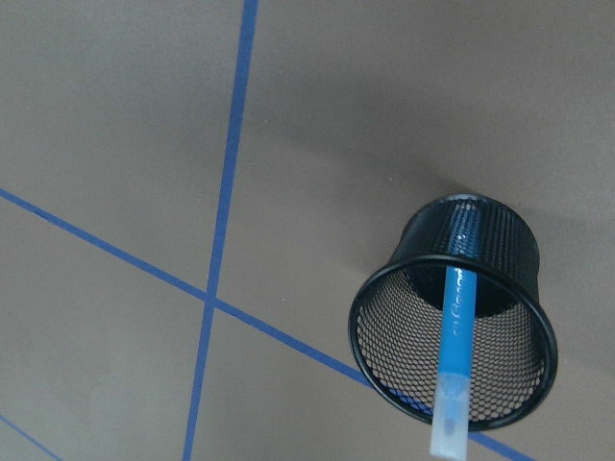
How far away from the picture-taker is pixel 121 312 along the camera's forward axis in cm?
45.1

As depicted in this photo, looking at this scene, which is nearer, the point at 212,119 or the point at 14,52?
the point at 212,119

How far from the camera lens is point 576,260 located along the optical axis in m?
0.257

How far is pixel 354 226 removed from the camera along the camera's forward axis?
12.11 inches

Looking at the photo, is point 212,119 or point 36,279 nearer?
point 212,119

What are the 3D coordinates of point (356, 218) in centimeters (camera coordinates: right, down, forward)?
(3.3, -0.7, 30.5)

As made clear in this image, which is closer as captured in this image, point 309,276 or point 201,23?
point 201,23

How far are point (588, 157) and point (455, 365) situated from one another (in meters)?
0.132

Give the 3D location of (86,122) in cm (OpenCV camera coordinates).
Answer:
(-18.8, -9.0, 37.6)

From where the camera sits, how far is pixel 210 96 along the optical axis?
317mm

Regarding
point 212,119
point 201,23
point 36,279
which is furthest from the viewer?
point 36,279

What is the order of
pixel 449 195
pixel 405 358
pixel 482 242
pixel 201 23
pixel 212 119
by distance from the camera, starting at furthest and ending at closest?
pixel 212 119 → pixel 201 23 → pixel 449 195 → pixel 405 358 → pixel 482 242

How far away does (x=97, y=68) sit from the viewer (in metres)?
0.350

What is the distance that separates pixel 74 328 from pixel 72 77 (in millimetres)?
280

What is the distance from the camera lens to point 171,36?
31.2 centimetres

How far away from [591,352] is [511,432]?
3.41 inches

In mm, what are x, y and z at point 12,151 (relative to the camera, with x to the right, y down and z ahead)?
(-287, -76, 429)

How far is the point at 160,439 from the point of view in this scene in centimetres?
50.5

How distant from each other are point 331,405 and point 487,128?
0.257 m

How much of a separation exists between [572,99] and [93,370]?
52.9 cm

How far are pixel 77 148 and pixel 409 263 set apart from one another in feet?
1.076

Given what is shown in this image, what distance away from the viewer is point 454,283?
238 mm

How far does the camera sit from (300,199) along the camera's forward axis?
1.042 ft
